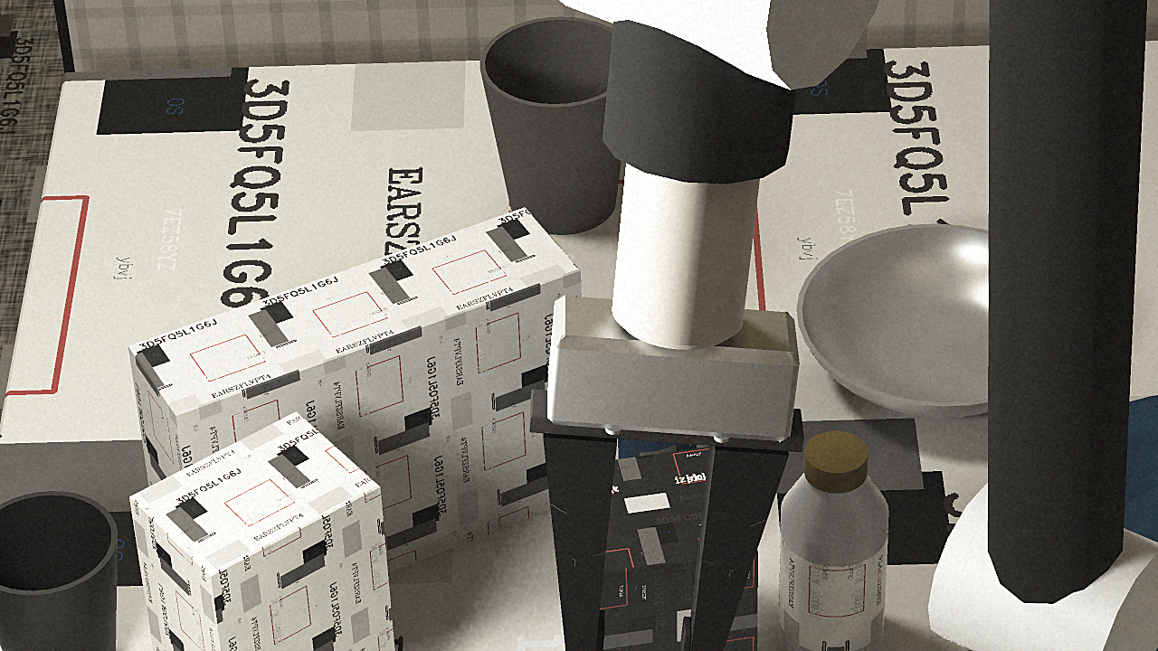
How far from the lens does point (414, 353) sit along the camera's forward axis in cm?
164.5

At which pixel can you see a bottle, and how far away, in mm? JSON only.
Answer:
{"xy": [833, 551], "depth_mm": 1607}

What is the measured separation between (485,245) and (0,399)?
1.450 metres

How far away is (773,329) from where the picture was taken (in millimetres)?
1054

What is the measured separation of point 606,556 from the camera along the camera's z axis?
144.2 centimetres

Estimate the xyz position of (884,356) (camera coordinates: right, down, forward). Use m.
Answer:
(0.166, 0.017, 1.838)

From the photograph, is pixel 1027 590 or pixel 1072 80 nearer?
pixel 1072 80

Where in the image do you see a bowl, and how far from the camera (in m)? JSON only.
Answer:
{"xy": [905, 318], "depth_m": 1.863}

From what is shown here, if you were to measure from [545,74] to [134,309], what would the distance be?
271 millimetres

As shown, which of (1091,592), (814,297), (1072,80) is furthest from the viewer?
(814,297)

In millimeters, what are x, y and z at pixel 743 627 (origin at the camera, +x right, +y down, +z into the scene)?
(72, 132, 1470)

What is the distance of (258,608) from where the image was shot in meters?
1.532

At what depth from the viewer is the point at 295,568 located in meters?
1.534

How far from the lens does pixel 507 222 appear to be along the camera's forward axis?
169.7cm

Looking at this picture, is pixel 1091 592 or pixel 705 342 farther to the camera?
pixel 1091 592

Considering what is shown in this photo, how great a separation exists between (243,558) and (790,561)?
278 mm

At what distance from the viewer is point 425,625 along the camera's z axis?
5.561ft

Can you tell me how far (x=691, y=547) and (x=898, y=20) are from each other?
2.593 ft

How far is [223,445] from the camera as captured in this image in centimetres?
161.7
